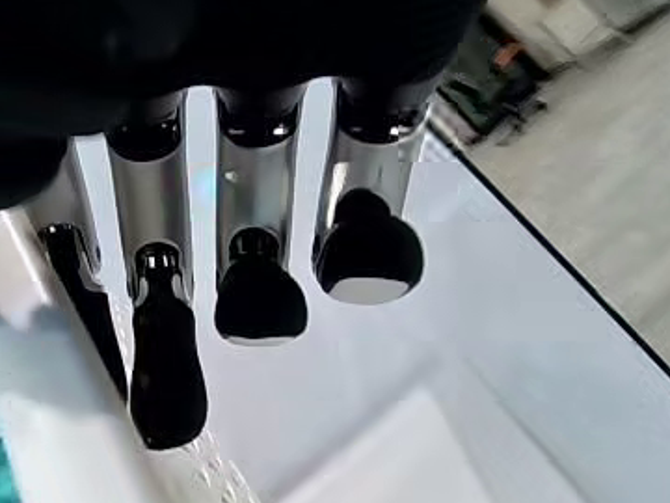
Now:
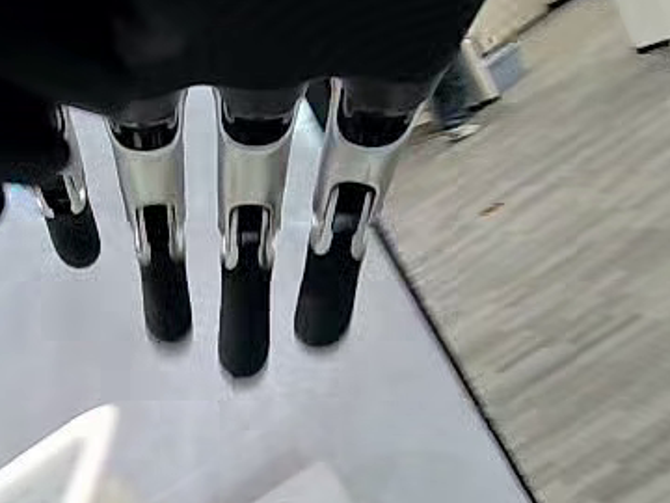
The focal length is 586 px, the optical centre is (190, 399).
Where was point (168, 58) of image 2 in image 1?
on the gripper
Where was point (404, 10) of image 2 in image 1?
on the gripper
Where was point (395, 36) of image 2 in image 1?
on the gripper
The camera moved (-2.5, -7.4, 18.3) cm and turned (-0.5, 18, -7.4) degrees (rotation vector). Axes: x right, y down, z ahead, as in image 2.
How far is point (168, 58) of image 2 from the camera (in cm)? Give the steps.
Same point in image 1: it moves with the camera, so can't triangulate
Depth ≈ 6.1 cm
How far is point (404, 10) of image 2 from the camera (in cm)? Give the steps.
Same point in image 1: it moves with the camera, so can't triangulate
Depth ≈ 6.3 cm
